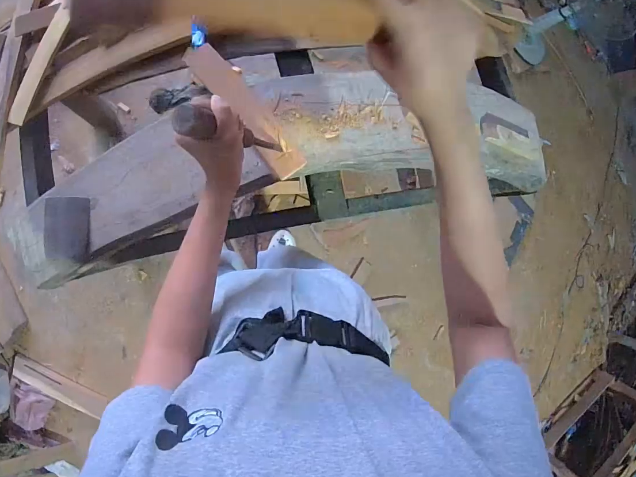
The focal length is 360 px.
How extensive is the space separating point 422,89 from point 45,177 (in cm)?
68.1

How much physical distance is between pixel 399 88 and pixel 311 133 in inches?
12.53

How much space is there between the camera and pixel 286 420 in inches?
8.58

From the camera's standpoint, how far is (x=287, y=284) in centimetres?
42.2

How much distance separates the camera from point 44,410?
985mm

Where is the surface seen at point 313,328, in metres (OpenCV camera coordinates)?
(-0.004, 0.091, 0.353)

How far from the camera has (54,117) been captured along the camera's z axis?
1.061m

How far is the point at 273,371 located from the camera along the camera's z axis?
0.282 metres

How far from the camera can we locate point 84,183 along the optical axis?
0.465m

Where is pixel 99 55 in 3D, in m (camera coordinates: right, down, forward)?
(-0.381, -0.363, 0.507)

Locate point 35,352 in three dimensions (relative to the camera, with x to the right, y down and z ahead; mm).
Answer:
(-1075, 422, 991)

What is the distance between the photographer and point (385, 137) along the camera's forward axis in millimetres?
587

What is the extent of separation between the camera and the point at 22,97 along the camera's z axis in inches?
17.56

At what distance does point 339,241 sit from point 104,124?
1.011m

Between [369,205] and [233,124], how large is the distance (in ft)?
1.253

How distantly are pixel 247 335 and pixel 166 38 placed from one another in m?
0.548

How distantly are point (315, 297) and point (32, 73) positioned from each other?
642 millimetres

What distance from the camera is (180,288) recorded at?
343 mm
